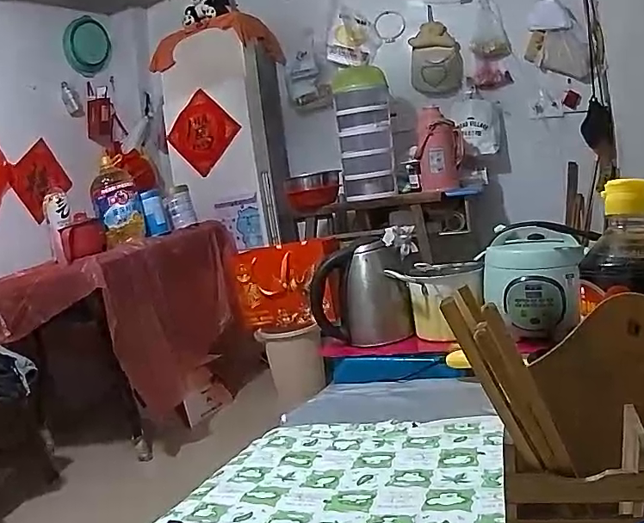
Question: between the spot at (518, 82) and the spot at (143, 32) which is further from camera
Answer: Probably the spot at (143, 32).

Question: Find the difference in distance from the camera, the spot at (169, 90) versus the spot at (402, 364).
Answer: It's 1.59 m farther away.

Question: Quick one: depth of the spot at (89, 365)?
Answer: I'd estimate 2.32 m.

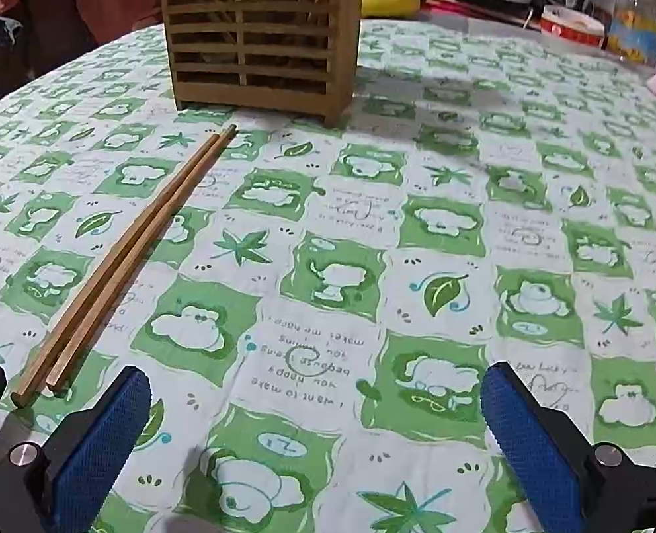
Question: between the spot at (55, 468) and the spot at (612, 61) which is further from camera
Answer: Probably the spot at (612, 61).

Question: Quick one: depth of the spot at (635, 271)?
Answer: I'd estimate 0.18 m.

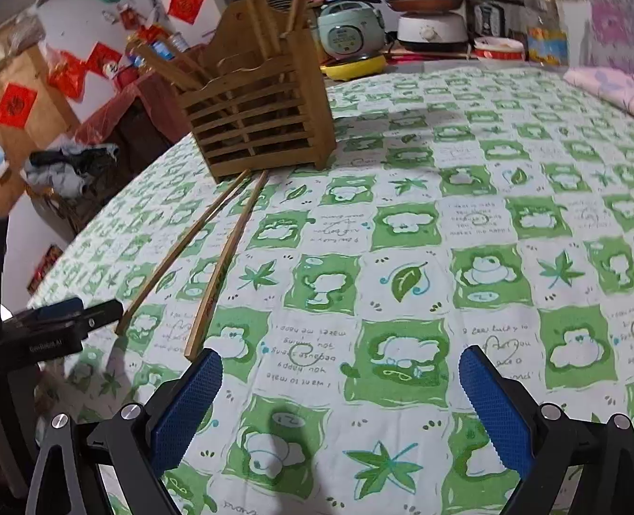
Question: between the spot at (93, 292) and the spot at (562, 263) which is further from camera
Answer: Probably the spot at (93, 292).

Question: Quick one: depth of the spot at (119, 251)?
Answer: I'd estimate 0.29 m.

